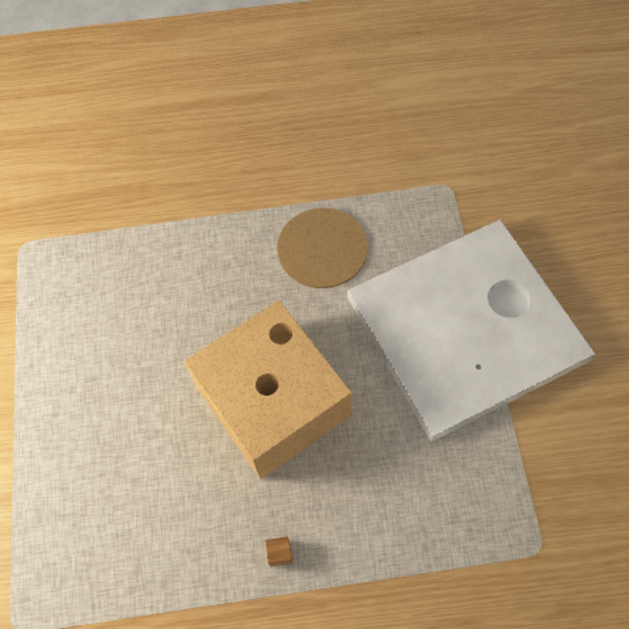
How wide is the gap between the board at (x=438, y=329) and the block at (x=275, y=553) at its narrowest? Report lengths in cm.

approximately 15.7 centimetres

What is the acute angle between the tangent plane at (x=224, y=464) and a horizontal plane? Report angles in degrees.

approximately 0 degrees

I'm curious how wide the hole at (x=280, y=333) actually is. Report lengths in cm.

approximately 2.1 centimetres

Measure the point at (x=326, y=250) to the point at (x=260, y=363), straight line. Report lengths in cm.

approximately 17.0 centimetres

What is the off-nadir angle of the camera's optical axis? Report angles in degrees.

approximately 25 degrees

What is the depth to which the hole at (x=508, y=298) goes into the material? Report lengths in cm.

approximately 1.3 centimetres

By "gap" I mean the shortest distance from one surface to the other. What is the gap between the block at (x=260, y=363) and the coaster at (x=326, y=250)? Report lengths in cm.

approximately 5.2 centimetres

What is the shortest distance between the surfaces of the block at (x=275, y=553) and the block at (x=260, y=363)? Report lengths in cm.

approximately 5.8 centimetres

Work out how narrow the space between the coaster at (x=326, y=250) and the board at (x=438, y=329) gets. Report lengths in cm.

approximately 1.7 centimetres

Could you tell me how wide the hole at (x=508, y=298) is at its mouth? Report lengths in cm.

approximately 4.1 centimetres

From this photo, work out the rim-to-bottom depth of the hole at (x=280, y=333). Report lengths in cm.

approximately 1.8 centimetres

